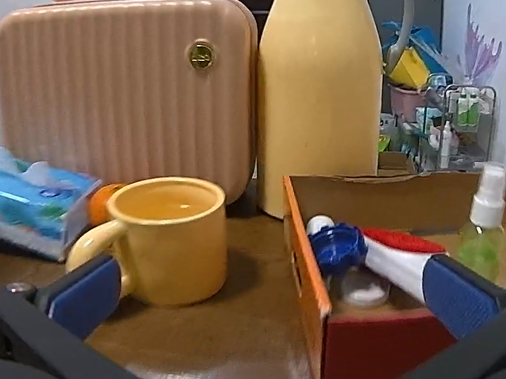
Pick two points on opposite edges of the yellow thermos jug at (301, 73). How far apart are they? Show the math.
Physical span ≈ 13.3 cm
Edges: (259, 69), (381, 81)
Span in pixels = √((381 − 259)² + (81 − 69)²) = 123 px
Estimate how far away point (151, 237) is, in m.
0.34
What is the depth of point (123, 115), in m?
0.49
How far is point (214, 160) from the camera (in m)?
0.50
